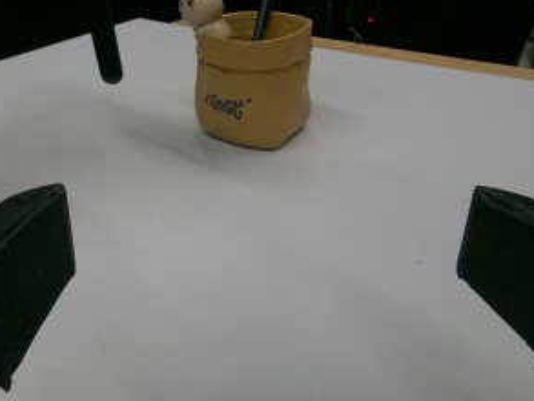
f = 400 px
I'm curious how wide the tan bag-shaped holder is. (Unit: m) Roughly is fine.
0.07 m
